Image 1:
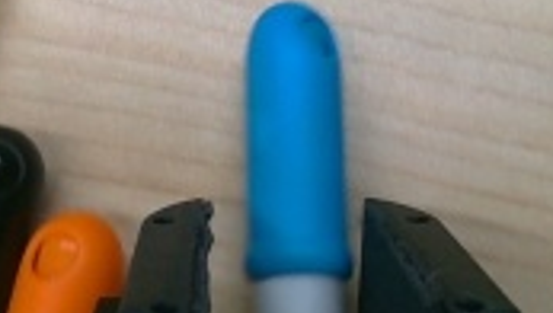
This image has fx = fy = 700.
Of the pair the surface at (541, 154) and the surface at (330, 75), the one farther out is the surface at (541, 154).
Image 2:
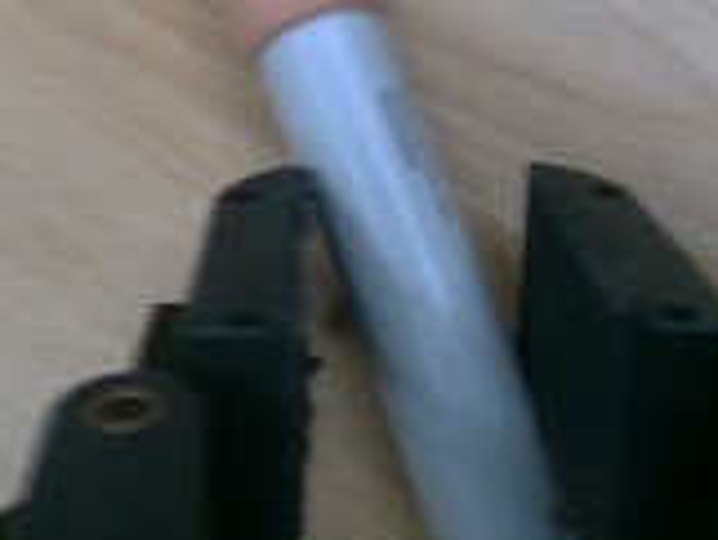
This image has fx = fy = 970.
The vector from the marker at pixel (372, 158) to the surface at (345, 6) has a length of 25 mm.
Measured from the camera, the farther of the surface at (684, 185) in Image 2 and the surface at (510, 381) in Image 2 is the surface at (684, 185) in Image 2.
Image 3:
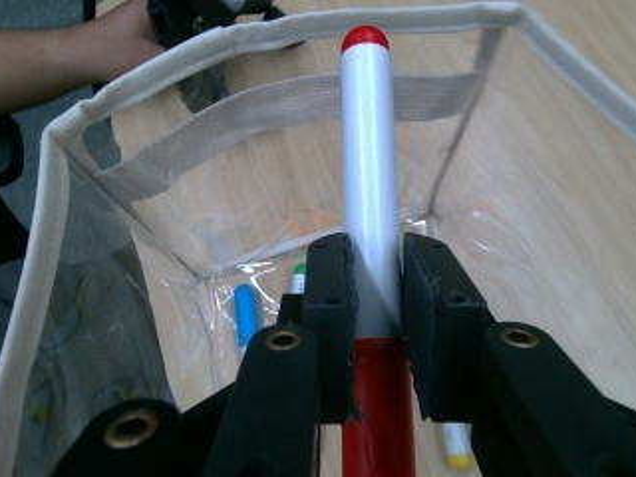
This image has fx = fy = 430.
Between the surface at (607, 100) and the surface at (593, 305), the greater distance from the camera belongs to the surface at (593, 305).
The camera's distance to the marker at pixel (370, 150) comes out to 124 mm.
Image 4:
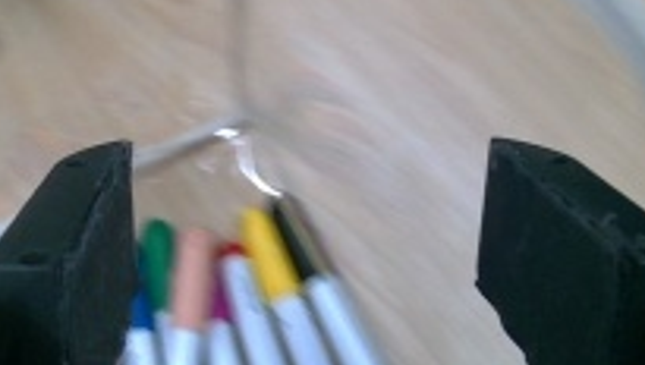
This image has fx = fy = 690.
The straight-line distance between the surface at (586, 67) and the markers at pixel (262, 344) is 236 mm.
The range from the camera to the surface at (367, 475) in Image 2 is 113 mm.
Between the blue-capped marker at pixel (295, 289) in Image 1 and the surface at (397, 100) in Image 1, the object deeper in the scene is the surface at (397, 100) in Image 1.
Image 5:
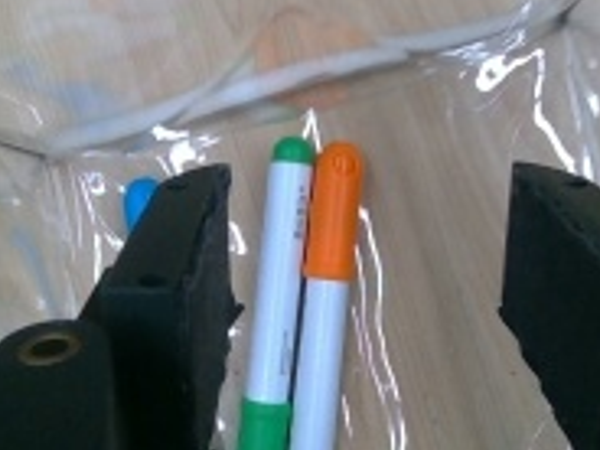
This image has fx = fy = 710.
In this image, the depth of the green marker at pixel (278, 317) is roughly 238 mm.
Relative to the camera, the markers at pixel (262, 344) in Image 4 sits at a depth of 299 mm.
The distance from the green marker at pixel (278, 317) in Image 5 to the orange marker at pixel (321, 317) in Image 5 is 14 mm.
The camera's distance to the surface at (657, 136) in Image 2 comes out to 115 mm.
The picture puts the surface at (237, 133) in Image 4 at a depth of 357 mm.
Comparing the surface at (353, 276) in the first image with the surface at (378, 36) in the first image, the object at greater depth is the surface at (378, 36) in the first image.
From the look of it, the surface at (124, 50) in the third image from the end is 379 mm from the camera.
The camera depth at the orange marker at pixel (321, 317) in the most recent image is 238 mm.
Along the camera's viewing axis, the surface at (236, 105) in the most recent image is 254 mm out.
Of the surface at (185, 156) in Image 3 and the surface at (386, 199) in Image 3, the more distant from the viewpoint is the surface at (185, 156) in Image 3.
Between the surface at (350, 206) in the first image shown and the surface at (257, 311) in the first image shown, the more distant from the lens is the surface at (350, 206) in the first image shown.
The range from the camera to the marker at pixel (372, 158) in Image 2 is 95 mm.
